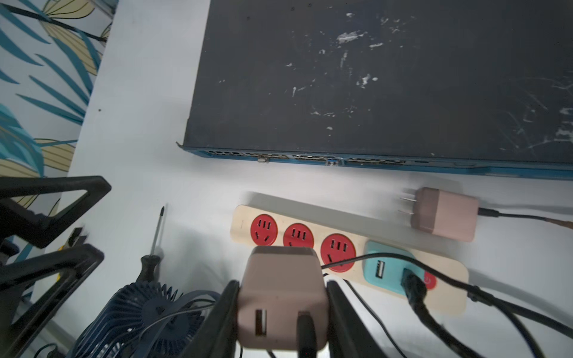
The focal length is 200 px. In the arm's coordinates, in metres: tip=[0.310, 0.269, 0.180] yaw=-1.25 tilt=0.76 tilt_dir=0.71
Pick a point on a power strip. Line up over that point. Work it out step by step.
Power strip: at (257, 225)
Spot straight below the gripper: (282, 290)
Gap right in the image ~ -0.083 m
Gap up in the image ~ 0.029 m
Image right, in the arm's axes = (cos(yaw), sin(yaw)) = (cos(-1.25), sin(-1.25)) = (0.315, -0.949)
Image up, in the arm's axes = (-sin(yaw), cos(yaw)) = (0.949, 0.315)
Move = gap right * image right + gap up * image up = -0.083 * (0.315, -0.949) + 0.029 * (0.949, 0.315) = (0.001, 0.088) m
New position = tip + move = (0.310, 0.269) + (0.001, 0.088) = (0.311, 0.357) m
Length of the move = sqrt(0.001**2 + 0.088**2) = 0.088 m
Lined up before the move (within 0.02 m)? 0.088 >= 0.02, so no
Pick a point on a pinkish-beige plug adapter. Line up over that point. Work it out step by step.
Pinkish-beige plug adapter: at (444, 211)
Spot straight below the gripper: (282, 290)
Gap right in the image ~ 0.114 m
Gap up in the image ~ 0.041 m
Image right, in the arm's axes = (cos(yaw), sin(yaw)) = (cos(-1.25), sin(-1.25)) = (0.315, -0.949)
Image up, in the arm's axes = (-sin(yaw), cos(yaw)) = (0.949, 0.315)
Move = gap right * image right + gap up * image up = 0.114 * (0.315, -0.949) + 0.041 * (0.949, 0.315) = (0.075, -0.095) m
New position = tip + move = (0.310, 0.269) + (0.075, -0.095) = (0.385, 0.174) m
Length of the move = sqrt(0.075**2 + (-0.095)**2) = 0.121 m
Lined up before the move (within 0.02 m)? 0.121 >= 0.02, so no
